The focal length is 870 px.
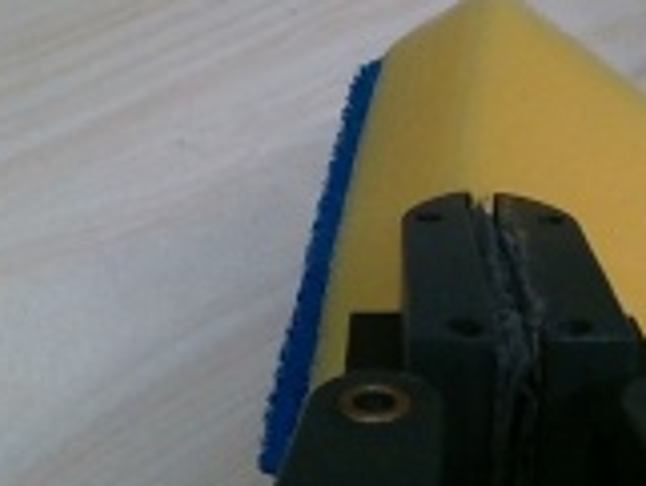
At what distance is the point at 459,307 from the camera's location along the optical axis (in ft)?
0.28

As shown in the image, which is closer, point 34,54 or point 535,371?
point 535,371

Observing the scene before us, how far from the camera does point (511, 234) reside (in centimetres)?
10.1

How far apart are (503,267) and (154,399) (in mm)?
116

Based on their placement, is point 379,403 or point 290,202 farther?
point 290,202

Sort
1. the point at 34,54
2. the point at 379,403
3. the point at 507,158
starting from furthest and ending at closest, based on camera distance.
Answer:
the point at 34,54
the point at 507,158
the point at 379,403

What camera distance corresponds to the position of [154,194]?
0.691 feet

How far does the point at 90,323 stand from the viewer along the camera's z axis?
7.85 inches

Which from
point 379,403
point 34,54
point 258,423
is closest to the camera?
point 379,403

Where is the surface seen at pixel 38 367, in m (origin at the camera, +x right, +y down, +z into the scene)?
(-0.061, 0.027, 0.196)

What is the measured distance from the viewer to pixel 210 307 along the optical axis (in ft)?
0.66

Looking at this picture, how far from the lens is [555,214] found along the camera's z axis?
0.11m

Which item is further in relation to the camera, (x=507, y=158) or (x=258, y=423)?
(x=258, y=423)

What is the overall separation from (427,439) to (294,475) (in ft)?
0.04

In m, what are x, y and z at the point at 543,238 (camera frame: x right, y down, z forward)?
(0.025, 0.000, 0.097)

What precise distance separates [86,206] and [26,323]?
0.03 meters

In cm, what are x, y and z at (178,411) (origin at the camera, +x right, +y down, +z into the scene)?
(-3.0, 3.6, 19.2)

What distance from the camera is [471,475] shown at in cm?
8.1

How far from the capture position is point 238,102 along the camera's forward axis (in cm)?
22.0

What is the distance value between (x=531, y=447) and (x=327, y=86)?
0.504 feet

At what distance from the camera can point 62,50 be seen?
225mm

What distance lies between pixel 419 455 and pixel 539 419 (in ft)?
0.06

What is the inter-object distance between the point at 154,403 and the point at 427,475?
0.449 feet
